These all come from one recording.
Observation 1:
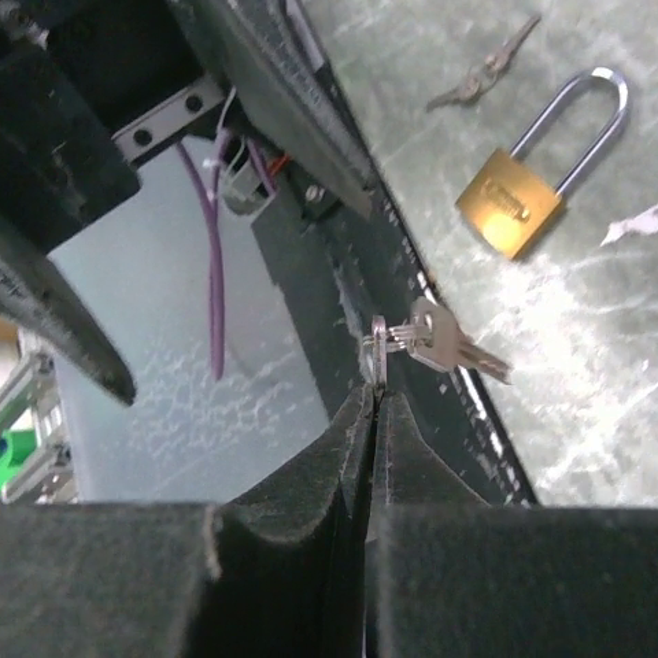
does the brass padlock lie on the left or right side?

Right

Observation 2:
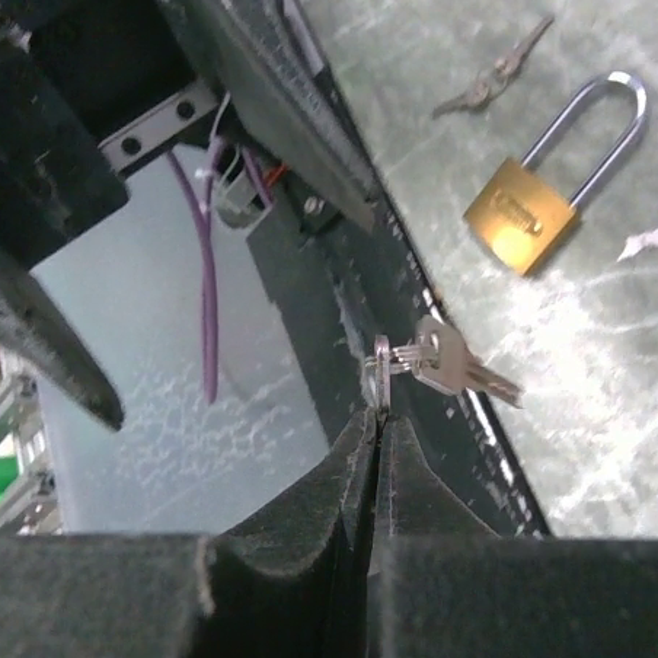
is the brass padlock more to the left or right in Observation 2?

Right

